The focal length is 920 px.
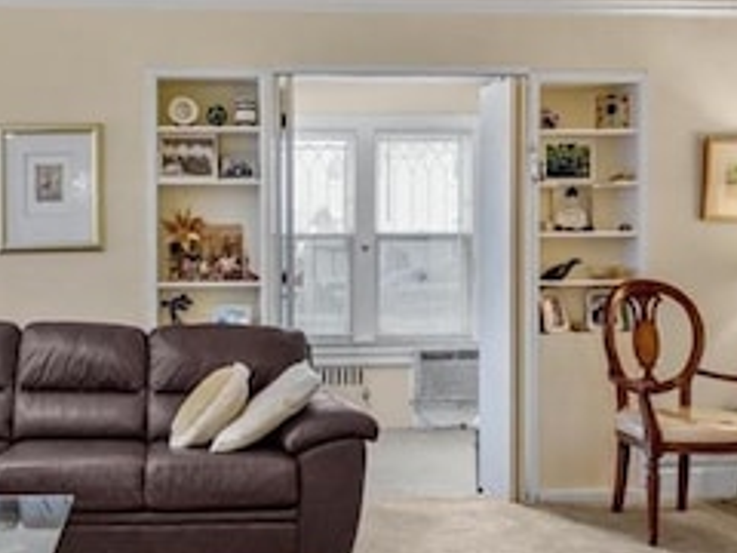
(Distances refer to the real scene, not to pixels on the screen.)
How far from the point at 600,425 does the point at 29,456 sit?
2826 millimetres

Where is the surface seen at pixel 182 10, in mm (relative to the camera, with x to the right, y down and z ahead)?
(-903, -1280, 4305)

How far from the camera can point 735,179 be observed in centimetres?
484

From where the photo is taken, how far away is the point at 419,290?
6.80 meters

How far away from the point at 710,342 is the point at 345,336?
2494 millimetres

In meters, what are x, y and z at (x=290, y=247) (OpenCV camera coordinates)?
(-0.40, -0.15, 4.52)

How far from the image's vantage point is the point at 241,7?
4.36 meters

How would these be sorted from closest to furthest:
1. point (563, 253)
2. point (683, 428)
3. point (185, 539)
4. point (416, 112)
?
point (185, 539) < point (683, 428) < point (563, 253) < point (416, 112)

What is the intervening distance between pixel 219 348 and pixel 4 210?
1.25m

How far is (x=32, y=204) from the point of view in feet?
13.7

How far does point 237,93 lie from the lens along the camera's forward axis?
447 centimetres

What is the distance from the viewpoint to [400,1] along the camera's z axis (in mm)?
4516

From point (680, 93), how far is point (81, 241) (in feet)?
9.85

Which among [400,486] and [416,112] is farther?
[416,112]

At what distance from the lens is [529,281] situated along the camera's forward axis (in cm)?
470

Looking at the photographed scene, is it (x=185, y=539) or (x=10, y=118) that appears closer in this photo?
(x=185, y=539)

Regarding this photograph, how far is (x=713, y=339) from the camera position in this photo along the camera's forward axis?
4.88 meters

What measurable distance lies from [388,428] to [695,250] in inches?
96.9

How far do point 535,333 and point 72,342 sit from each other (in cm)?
224

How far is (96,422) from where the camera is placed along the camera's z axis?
3.66m

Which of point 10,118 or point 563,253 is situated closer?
point 10,118

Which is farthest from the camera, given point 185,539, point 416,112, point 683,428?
point 416,112

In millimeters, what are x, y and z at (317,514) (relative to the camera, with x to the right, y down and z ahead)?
(-204, 868, 3412)
